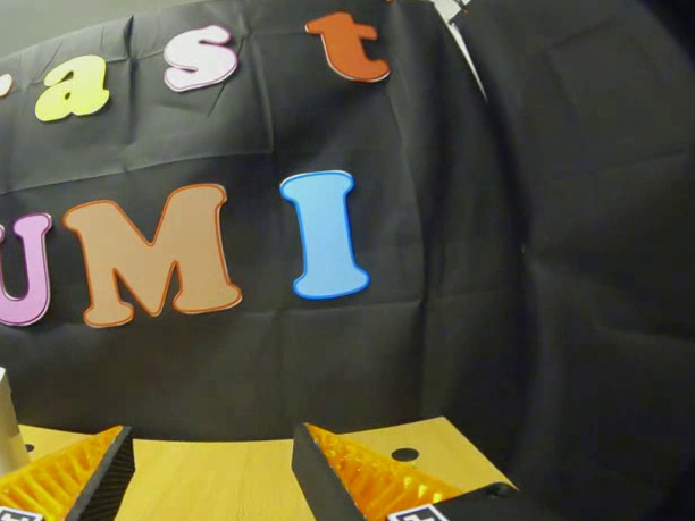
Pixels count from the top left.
Prompt: Okay, the surface at [115, 416] versus the surface at [382, 53]: which one's closer to the camera?
Response: The surface at [115, 416] sits closer.

Prompt: Of the two, the surface at [242, 482] and the surface at [466, 292], which is closest to the camera?
Response: The surface at [242, 482] sits closer.

Prompt: Could you estimate how far the surface at [393, 95] is from the camera (centimetres)? Roughly is fine.
Response: 75 centimeters from the camera.

Prompt: How far from the surface at [242, 482] is the surface at [115, 416] (centimetres)? Roughly is fine.
Response: About 35 centimeters apart.

